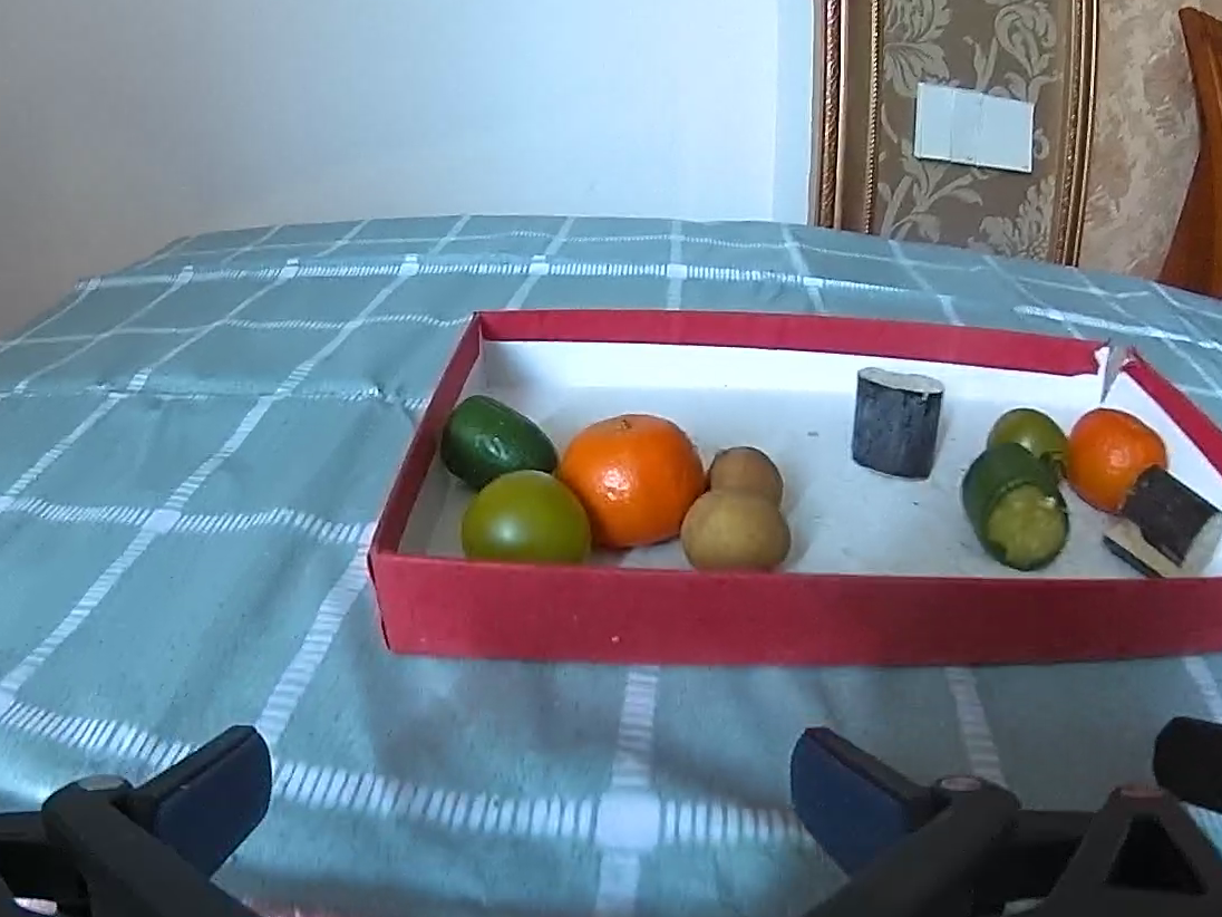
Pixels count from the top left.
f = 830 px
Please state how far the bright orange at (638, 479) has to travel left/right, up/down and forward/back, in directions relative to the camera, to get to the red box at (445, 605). left 2.1 inches, then down 1.3 inches, then back 1.2 inches
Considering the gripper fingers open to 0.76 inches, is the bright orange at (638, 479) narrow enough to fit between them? nope
